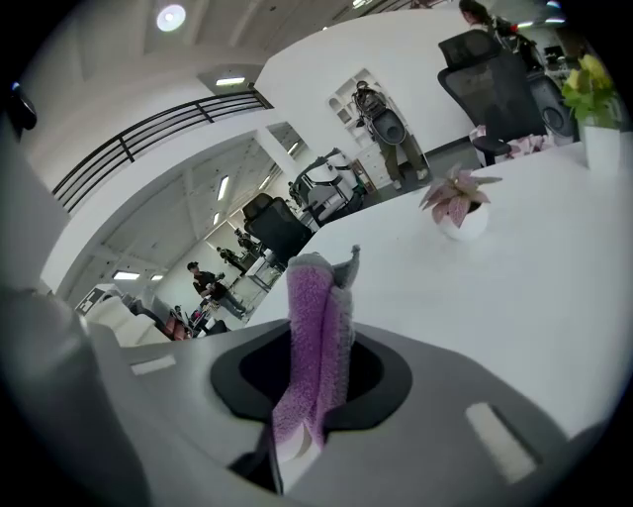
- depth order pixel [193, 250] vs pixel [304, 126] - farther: Pixel [193, 250].
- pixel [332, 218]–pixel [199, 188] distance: 3.29 metres.
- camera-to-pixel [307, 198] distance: 2.46 metres.
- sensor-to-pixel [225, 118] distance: 2.16 metres.
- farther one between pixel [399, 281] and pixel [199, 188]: Pixel [199, 188].
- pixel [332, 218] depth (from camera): 2.44 metres.
